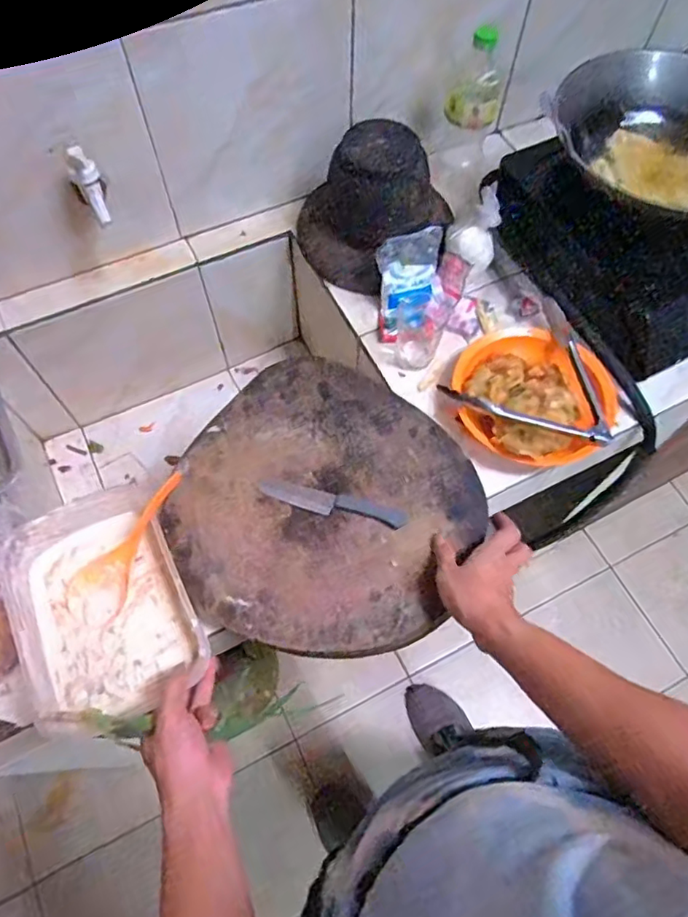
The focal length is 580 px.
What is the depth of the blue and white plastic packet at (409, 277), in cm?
82.2
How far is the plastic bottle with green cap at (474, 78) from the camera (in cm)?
80.3
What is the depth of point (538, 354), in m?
0.72
